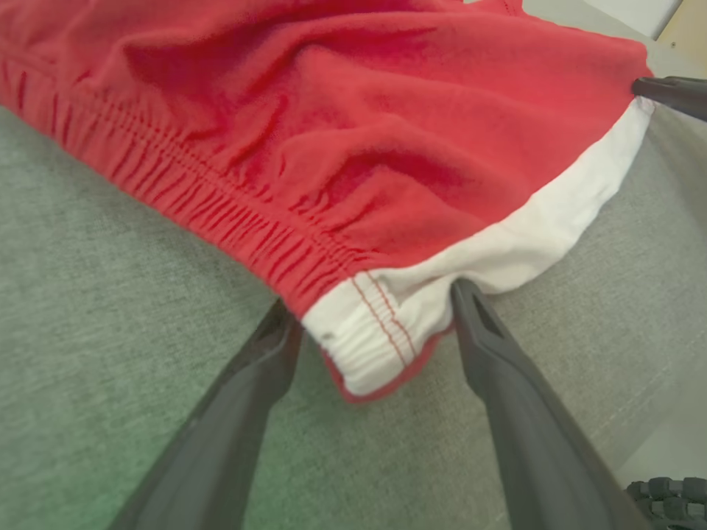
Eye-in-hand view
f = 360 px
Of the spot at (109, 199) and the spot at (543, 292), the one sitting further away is the spot at (543, 292).
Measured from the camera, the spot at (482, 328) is 3.3 in away.
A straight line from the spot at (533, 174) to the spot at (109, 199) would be 6.6 in long.
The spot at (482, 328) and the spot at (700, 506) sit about 16.1 in from each other.
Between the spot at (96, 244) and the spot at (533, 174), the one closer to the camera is the spot at (96, 244).
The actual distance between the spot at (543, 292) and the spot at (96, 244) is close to 6.3 in.
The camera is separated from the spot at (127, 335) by 3.7 in.
